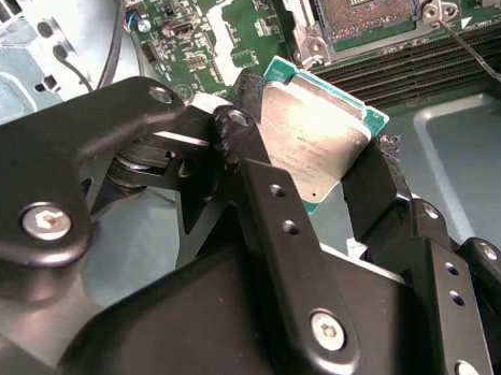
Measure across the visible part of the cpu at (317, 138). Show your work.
Actual size ≈ 4.1 cm
Edges: (263, 93), (350, 165)
Size in pixels = √((350 − 263)² + (165 − 93)²) = 113 px
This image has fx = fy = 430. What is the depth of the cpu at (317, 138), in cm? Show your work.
Distance = focal length × actual size / size in pixels = 430 × 4.1 / 113 = 15.6 cm
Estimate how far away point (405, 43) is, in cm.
26.8
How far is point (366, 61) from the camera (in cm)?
27.5
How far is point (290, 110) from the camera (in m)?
0.143
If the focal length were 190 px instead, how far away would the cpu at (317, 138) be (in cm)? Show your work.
Distance = focal length × actual size / size in pixels = 190 × 4.1 / 113 = 6.9 cm
